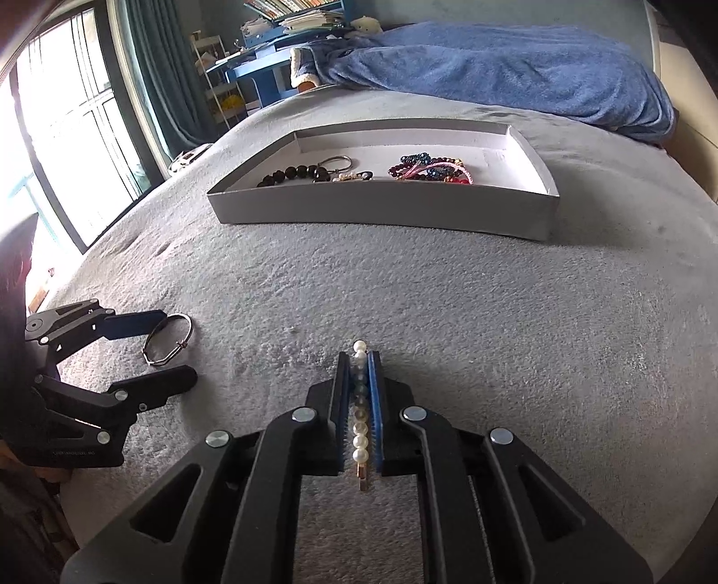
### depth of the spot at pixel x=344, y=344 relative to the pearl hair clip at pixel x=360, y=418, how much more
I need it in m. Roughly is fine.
0.03

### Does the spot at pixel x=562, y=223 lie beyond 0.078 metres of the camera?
Yes

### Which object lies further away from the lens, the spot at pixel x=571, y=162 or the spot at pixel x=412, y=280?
spot at pixel x=571, y=162

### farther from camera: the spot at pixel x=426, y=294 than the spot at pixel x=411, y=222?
No

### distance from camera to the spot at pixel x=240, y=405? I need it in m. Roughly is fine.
0.12

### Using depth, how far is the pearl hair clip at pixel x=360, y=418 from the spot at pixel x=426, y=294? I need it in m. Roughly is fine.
0.08

